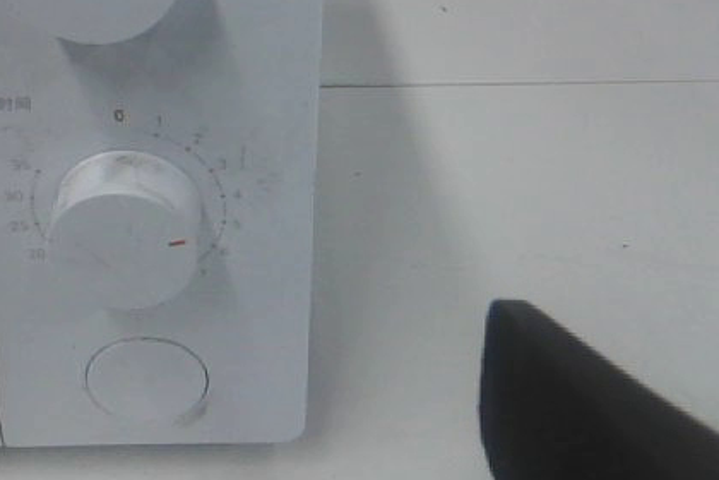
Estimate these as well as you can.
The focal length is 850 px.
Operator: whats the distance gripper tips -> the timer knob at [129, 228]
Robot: Roughly 83 millimetres.
